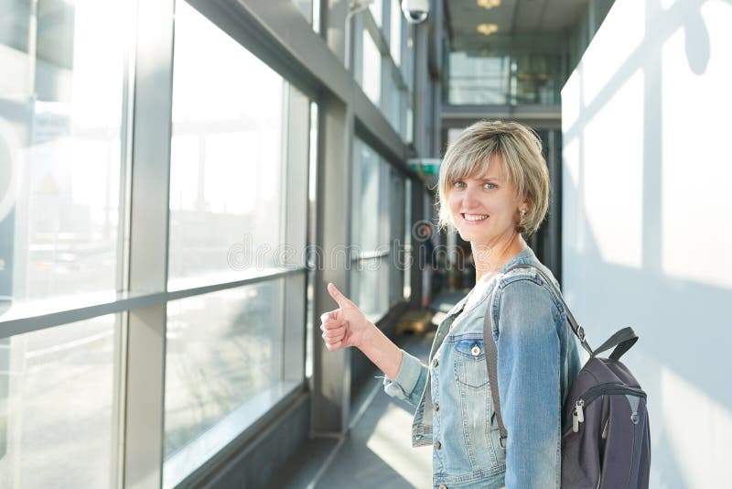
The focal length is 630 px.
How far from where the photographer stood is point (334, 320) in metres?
1.42

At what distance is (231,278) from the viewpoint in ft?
9.83

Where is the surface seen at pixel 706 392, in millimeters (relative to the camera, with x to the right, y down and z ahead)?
(962, 417, 1783)

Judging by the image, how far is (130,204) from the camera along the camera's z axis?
7.01 ft

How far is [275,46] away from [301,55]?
211 millimetres

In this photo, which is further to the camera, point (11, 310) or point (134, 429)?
point (134, 429)

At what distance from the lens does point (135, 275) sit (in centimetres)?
215

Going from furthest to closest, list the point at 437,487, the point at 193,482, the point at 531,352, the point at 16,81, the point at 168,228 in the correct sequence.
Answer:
the point at 193,482, the point at 168,228, the point at 16,81, the point at 437,487, the point at 531,352

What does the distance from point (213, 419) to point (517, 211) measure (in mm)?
2197

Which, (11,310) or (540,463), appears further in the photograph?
(11,310)

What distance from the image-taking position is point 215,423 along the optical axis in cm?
302

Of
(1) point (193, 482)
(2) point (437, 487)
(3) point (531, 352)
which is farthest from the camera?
(1) point (193, 482)

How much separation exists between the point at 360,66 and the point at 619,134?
393 centimetres

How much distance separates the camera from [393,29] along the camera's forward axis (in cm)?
888

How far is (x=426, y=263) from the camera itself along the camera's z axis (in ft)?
39.1

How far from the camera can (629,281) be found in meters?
2.69

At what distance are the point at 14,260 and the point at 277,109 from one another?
2.43m

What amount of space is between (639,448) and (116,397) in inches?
66.3

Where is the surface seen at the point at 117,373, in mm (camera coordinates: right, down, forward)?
(-838, 434, 2131)

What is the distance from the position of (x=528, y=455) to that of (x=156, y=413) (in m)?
1.55

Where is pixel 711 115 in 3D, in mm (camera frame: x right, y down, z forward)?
(959, -357, 1753)

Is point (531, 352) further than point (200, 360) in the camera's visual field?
No

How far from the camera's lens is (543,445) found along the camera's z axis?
1.04 m
